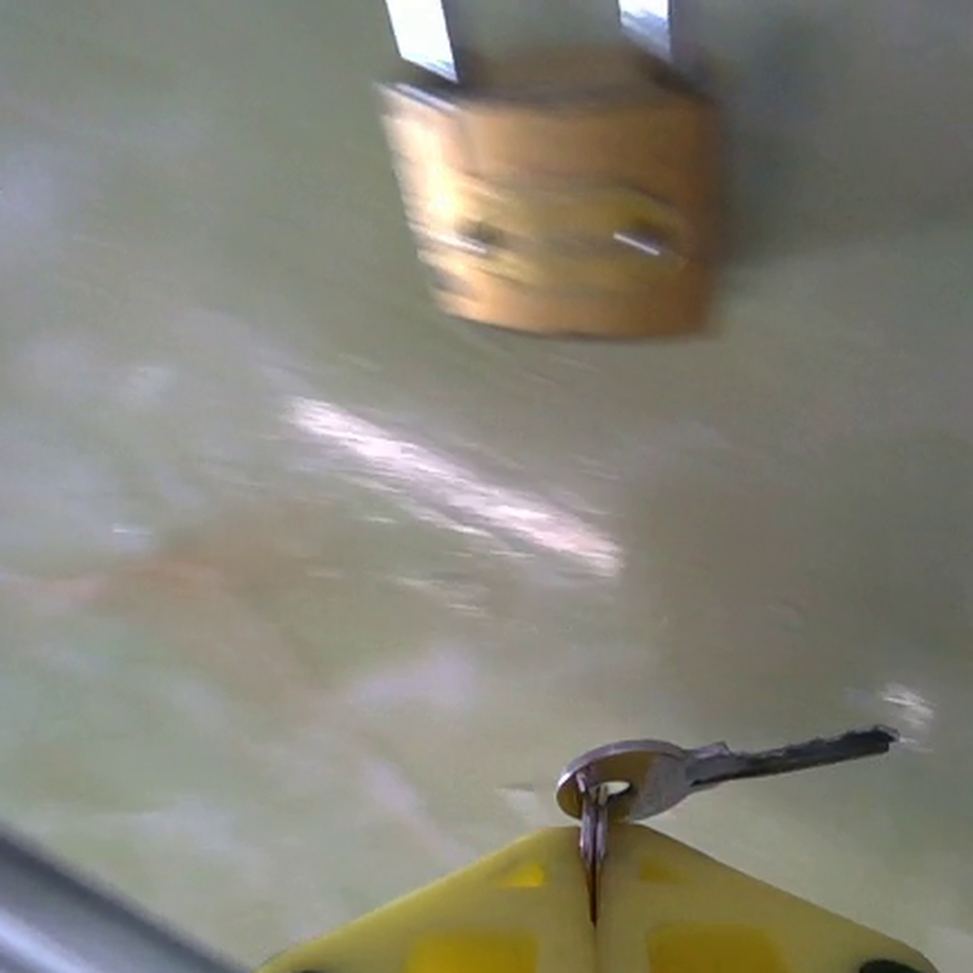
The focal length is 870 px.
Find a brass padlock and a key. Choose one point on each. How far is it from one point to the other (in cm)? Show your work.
Brass padlock: at (557, 167), depth ≈ 7.9 cm
Key: at (646, 776), depth ≈ 10.1 cm
Offset across the image ≈ 6.3 cm
Depth offset = 10.1 − 7.9 = 2.2 cm
Total distance = √(offset across the image² + depth offset²) = √(6.3² + 2.2²) = 6.7 cm
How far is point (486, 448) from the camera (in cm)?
11.2
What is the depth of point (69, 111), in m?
0.113
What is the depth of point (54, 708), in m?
0.148
